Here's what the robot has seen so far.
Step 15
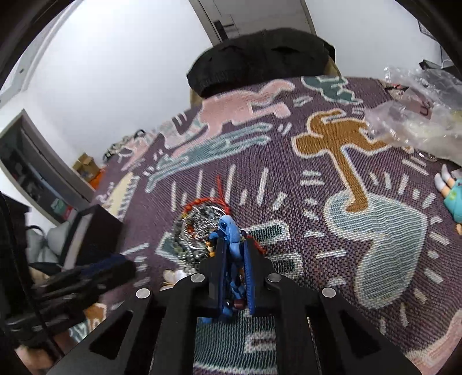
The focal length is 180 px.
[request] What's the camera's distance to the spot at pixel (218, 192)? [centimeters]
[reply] 21.3 centimetres.
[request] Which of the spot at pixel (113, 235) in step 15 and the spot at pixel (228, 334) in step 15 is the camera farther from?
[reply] The spot at pixel (113, 235) in step 15 is deeper.
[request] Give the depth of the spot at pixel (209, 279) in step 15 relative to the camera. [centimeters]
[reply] It's about 7.9 centimetres away.
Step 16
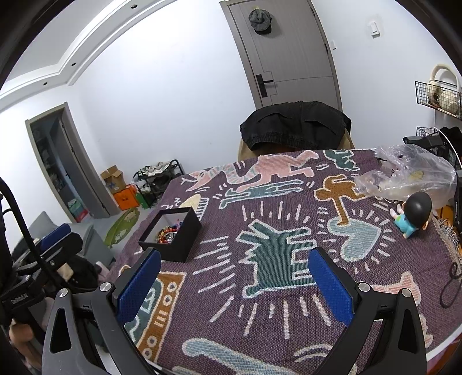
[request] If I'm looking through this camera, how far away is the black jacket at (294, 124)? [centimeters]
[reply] Around 68.1 centimetres.
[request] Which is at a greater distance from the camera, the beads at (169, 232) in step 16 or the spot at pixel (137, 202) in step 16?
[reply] The spot at pixel (137, 202) in step 16 is further.
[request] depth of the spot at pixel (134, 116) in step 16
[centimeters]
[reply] 172.6 centimetres.
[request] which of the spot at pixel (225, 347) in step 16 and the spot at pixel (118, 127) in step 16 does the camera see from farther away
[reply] Looks like the spot at pixel (118, 127) in step 16.
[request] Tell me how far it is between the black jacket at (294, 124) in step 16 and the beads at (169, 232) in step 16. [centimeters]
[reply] It's about 64.0 centimetres.
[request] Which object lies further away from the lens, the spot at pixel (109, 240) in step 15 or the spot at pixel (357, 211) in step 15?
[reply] The spot at pixel (109, 240) in step 15 lies farther out.
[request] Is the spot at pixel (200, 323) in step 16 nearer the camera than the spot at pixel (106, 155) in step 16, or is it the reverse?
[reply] The spot at pixel (200, 323) in step 16, I think.
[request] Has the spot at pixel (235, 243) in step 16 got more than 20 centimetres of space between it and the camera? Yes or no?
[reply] yes
